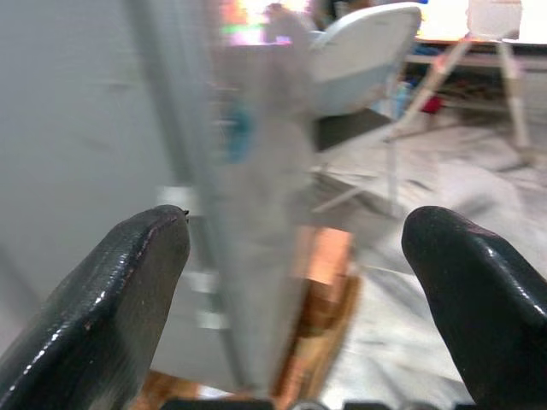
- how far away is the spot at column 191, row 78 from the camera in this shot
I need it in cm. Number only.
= 29.0
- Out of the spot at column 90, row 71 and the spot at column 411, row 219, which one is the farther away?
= spot at column 90, row 71
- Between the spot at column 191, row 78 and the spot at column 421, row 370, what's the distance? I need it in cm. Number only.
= 89.0
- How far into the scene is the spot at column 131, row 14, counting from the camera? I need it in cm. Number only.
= 26.0
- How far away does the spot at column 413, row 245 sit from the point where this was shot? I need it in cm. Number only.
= 9.8
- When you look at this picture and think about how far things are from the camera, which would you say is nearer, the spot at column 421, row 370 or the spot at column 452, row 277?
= spot at column 452, row 277
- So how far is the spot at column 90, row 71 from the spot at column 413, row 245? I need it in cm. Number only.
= 31.1
